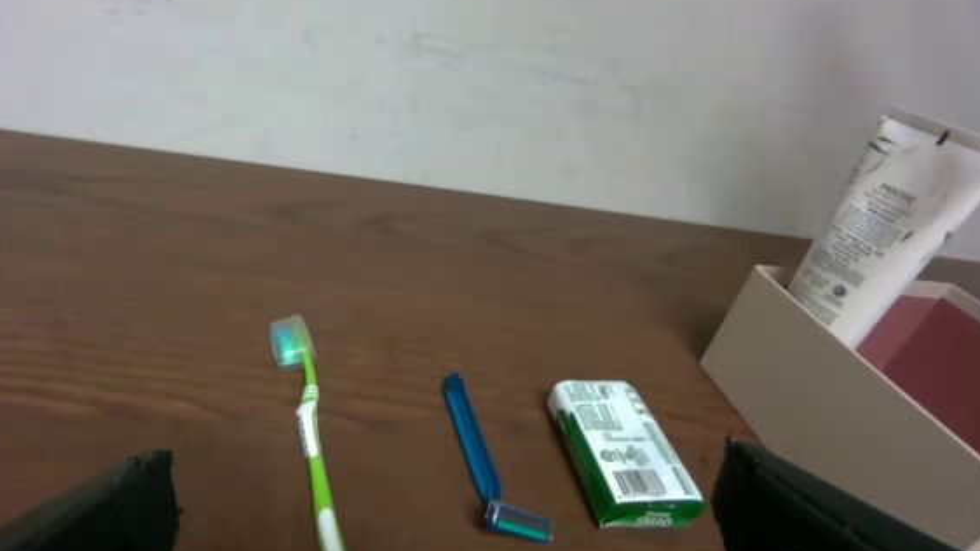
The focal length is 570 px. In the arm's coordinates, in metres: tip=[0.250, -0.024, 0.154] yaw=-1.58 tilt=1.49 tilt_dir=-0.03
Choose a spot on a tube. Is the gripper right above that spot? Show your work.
Tube: at (916, 187)
Going straight down, the gripper lands: below the image
Gap right in the image ≈ 0.264 m
Gap up in the image ≈ 0.221 m
Image right, in the arm's axes = (cos(yaw), sin(yaw)) = (cos(-1.58), sin(-1.58)) = (-0.009, -1.000)
Image up, in the arm's axes = (-sin(yaw), cos(yaw)) = (1.000, -0.009)
Move = gap right × image right + gap up × image up = 0.264 × (-0.009, -1.000) + 0.221 × (1.000, -0.009) = (0.219, -0.266) m
Target = tip + move = (0.250, -0.024) + (0.219, -0.266) = (0.469, -0.290) m
Distance to move = √(0.219² + (-0.266)²) = 0.345 m
Lined up (within 0.02 m)? 0.345 ≥ 0.02, so no
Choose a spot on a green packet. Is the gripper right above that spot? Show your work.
Green packet: at (633, 476)
Going straight down, the gripper lands: below the image
Gap right in the image ≈ 0.138 m
Gap up in the image ≈ 0.132 m
Image right, in the arm's axes = (cos(yaw), sin(yaw)) = (cos(-1.58), sin(-1.58)) = (-0.009, -1.000)
Image up, in the arm's axes = (-sin(yaw), cos(yaw)) = (1.000, -0.009)
Move = gap right × image right + gap up × image up = 0.138 × (-0.009, -1.000) + 0.132 × (1.000, -0.009) = (0.131, -0.139) m
Target = tip + move = (0.250, -0.024) + (0.131, -0.139) = (0.381, -0.163) m
Distance to move = √(0.131² + (-0.139)²) = 0.191 m
Lined up (within 0.02 m)? 0.191 ≥ 0.02, so no
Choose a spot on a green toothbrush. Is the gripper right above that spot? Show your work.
Green toothbrush: at (293, 349)
Going straight down, the gripper lands: below the image
Gap right in the image ≈ -0.051 m
Gap up in the image ≈ 0.209 m
Image right, in the arm's axes = (cos(yaw), sin(yaw)) = (cos(-1.58), sin(-1.58)) = (-0.009, -1.000)
Image up, in the arm's axes = (-sin(yaw), cos(yaw)) = (1.000, -0.009)
Move = gap right × image right + gap up × image up = -0.051 × (-0.009, -1.000) + 0.209 × (1.000, -0.009) = (0.209, 0.049) m
Target = tip + move = (0.250, -0.024) + (0.209, 0.049) = (0.459, 0.025) m
Distance to move = √(0.209² + 0.049²) = 0.215 m
Lined up (within 0.02 m)? 0.215 ≥ 0.02, so no
